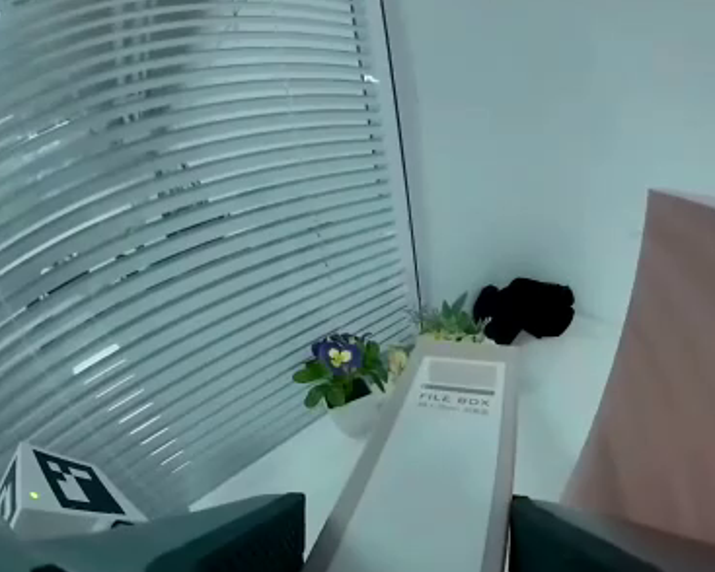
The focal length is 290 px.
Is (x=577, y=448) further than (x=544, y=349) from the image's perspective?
No

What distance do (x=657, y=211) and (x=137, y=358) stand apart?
18.72 inches

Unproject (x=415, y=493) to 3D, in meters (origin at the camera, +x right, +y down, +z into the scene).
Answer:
(0.017, 0.064, 0.075)

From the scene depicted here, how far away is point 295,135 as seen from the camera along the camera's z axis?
409 millimetres

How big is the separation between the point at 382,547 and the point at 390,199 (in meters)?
0.498

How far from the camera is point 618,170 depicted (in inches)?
16.11

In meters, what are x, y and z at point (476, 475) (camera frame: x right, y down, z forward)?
(0.037, 0.060, 0.076)

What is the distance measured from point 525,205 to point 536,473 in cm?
54.1

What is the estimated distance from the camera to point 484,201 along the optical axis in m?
0.600

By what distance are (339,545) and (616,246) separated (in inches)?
25.73

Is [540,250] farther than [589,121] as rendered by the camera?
Yes

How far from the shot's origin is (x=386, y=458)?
88 mm

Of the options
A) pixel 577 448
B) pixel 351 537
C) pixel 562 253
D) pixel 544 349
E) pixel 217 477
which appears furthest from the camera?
pixel 562 253

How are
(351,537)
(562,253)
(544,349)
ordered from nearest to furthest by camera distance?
(351,537), (544,349), (562,253)

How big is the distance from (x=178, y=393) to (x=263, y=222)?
0.250 meters

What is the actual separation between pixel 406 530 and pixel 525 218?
675 millimetres

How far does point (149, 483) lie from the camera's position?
0.318 metres

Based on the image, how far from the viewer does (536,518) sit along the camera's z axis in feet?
0.164

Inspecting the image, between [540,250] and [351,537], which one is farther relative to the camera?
[540,250]

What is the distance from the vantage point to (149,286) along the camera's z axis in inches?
12.74

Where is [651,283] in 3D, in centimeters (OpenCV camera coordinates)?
(13.9, -0.9, 10.2)

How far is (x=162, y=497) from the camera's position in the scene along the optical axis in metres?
0.327

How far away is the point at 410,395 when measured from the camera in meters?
0.106
